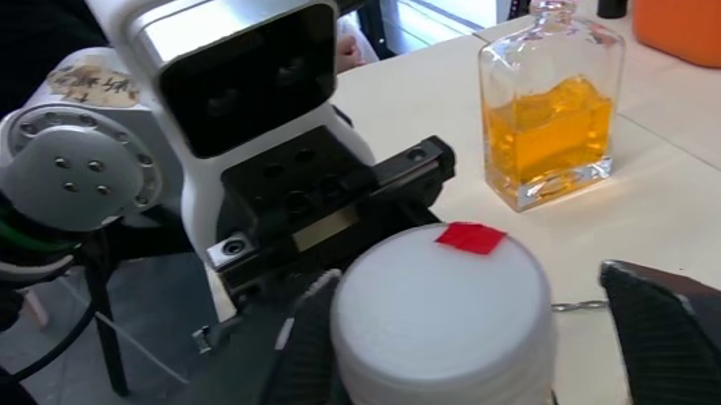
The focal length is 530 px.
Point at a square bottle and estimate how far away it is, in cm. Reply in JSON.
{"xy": [551, 108], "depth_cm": 37.8}
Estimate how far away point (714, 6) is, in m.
0.504
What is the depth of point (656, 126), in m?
0.487
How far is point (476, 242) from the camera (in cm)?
9.2
